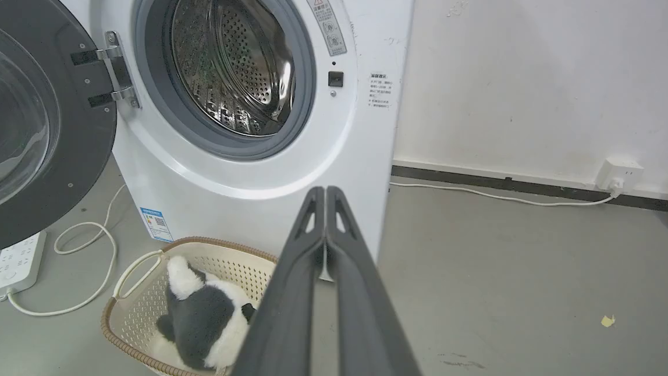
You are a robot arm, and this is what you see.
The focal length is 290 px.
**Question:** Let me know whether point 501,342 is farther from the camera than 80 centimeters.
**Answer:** No

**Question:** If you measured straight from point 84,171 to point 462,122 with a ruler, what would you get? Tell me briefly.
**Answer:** Straight-line distance, point 84,171 to point 462,122: 98.4 centimeters.

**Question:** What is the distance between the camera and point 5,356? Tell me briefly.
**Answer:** Point 5,356 sits 51.5 centimeters from the camera.

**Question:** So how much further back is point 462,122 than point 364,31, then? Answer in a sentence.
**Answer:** The depth of point 462,122 minus the depth of point 364,31 comes out to 56.2 centimeters.

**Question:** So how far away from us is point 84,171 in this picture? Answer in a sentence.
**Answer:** In this image, the depth of point 84,171 is roughly 49.3 centimeters.

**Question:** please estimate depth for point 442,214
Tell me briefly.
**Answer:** Point 442,214 sits 91.4 centimeters from the camera.

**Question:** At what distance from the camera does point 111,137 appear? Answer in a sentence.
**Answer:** Seen from the camera, point 111,137 lies at a depth of 50.9 centimeters.

